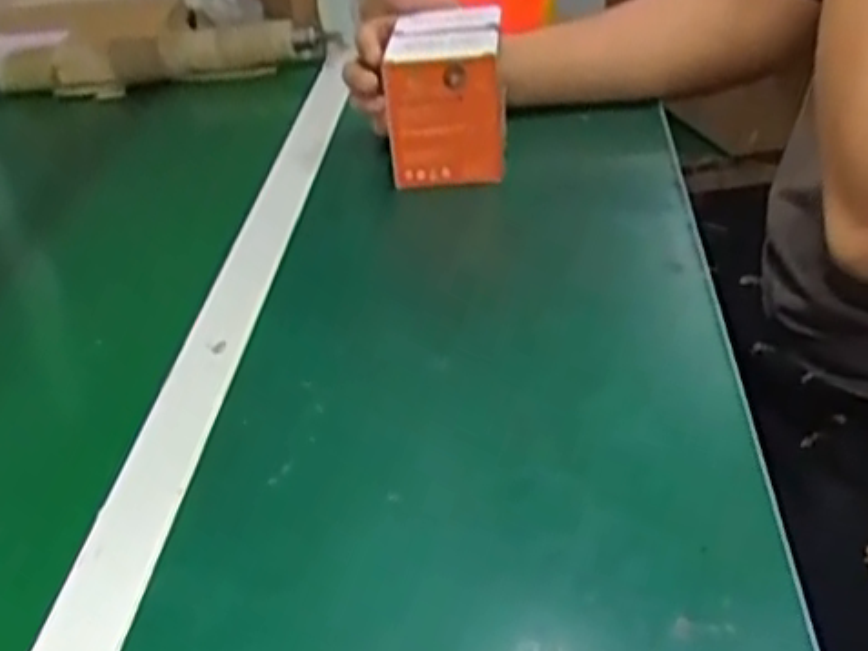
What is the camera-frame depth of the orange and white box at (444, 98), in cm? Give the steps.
Edge pixels: (442, 9), (442, 186)
Real size across the line of sight ≈ 14.5 cm
Size in pixels = 186 − 9 = 177 px
Focal length ≈ 1070 px
Distance = focal length × real size / size in pixels = 1070 × 14.5 / 177 = 87.7 cm
